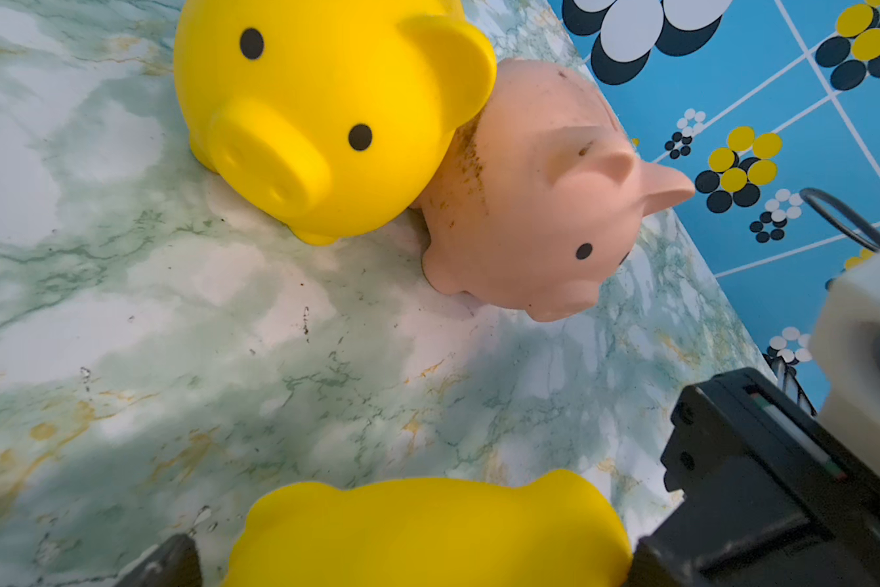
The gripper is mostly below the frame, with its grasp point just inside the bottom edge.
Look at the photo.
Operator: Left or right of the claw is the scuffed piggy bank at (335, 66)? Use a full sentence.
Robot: In the photo, the scuffed piggy bank at (335, 66) is found to the left of the gripper.
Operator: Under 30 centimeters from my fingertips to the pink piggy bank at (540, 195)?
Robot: yes
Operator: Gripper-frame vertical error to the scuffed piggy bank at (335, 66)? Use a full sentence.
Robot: The up/down offset of the scuffed piggy bank at (335, 66) from the tool axis, in the gripper frame, is 3.5 inches up.
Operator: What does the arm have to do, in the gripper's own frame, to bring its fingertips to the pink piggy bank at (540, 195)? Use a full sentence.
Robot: The hand-frame displacement from the fingertips to the pink piggy bank at (540, 195) is 2.1 inches right, 1.8 inches up and 4.6 inches forward.
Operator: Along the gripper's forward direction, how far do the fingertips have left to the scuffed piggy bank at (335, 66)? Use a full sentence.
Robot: Only counting the approach direction, the scuffed piggy bank at (335, 66) is forward of the fingertip plane by 3.0 inches.
